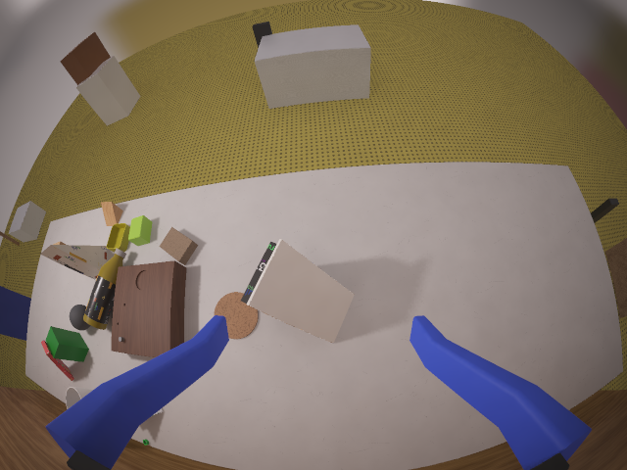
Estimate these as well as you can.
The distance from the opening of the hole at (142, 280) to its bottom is 0.4 centimeters.
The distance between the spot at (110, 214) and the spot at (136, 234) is 17.7 centimeters.
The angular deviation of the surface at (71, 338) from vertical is 0°.
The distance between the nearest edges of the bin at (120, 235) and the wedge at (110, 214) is 1.6 centimeters.
